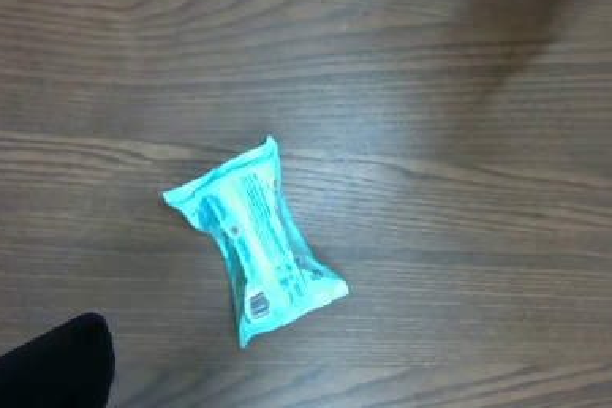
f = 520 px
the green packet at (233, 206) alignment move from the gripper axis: 3.7 in left and 4.3 in down.
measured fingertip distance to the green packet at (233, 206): 10.7 in.
